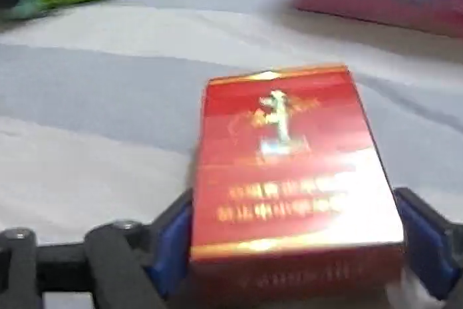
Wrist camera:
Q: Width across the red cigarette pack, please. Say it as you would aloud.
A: five centimetres
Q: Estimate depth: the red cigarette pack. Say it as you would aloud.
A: twelve centimetres
